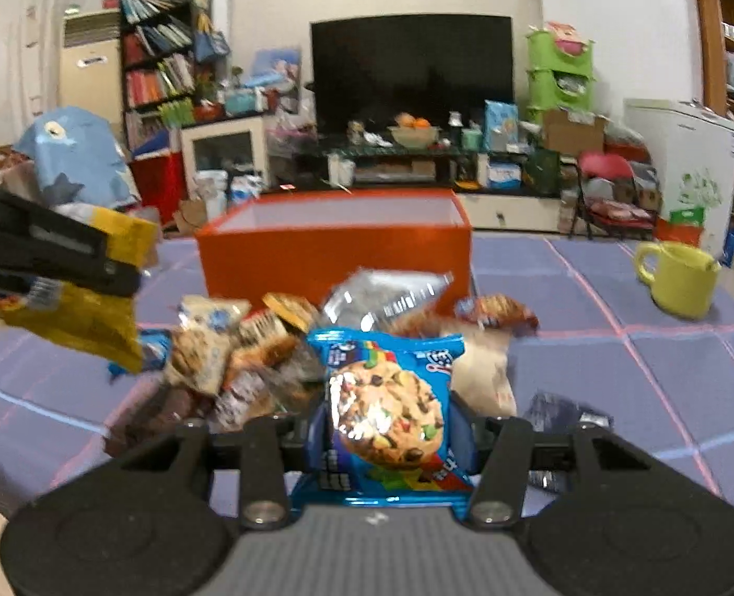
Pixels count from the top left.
The estimated depth of the blue cookie packet at (386, 405) from the camera is 0.11 m.
The offset in depth of the spot at pixel (347, 93) relative to the spot at pixel (535, 487) is 1.54 m.
The estimated depth of the spot at pixel (305, 59) from the camera is 1.97 m.
The estimated distance from the blue cookie packet at (386, 405) to the spot at pixel (305, 59) is 2.37 m.
Between the spot at pixel (54, 200) and the spot at pixel (497, 178), the one that comes first in depth is the spot at pixel (54, 200).
The camera is separated from the spot at pixel (358, 592) by 0.04 m.
A straight line from the spot at pixel (54, 200) to the spot at pixel (535, 487) would be 1.61 m long.
The distance from the camera to the spot at pixel (607, 130) is 1.48 m.
